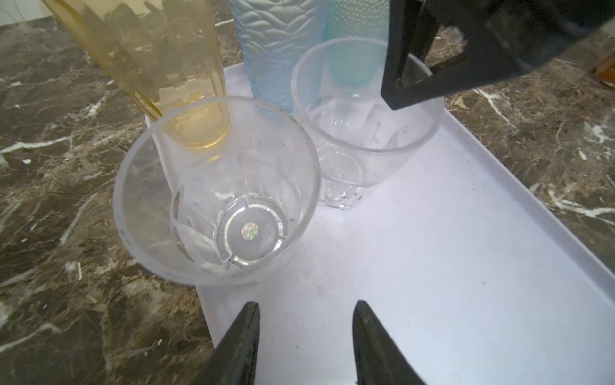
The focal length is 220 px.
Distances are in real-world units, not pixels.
The segment joining point (558,281) and point (157,102) has a length of thirty-two centimetres.
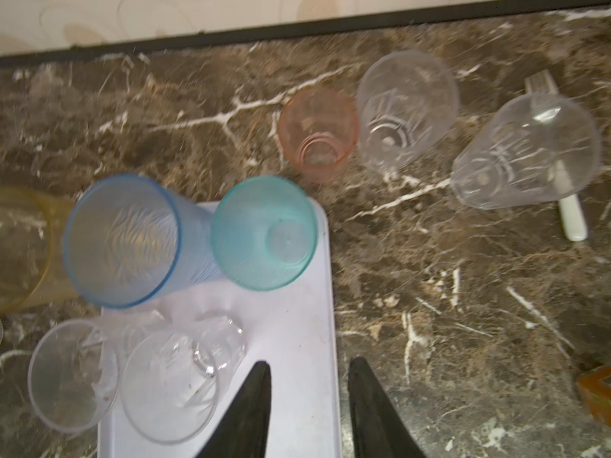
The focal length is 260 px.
The segment joining point (499,234) and point (39,92) has a length of sixty-one centimetres.
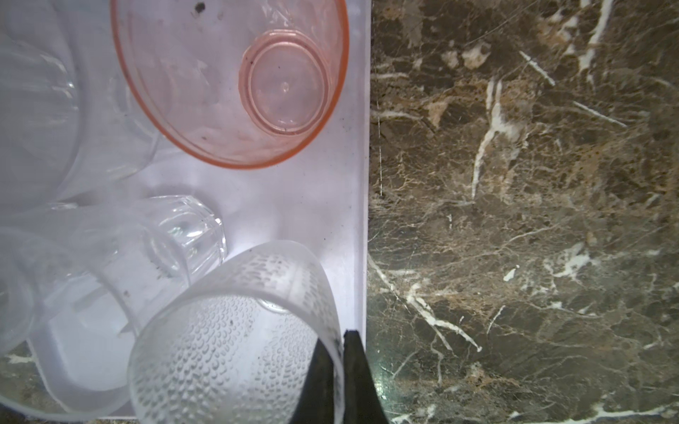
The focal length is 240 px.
The segment joining point (321,328) and point (365,68) has a length of thirteen centimetres.
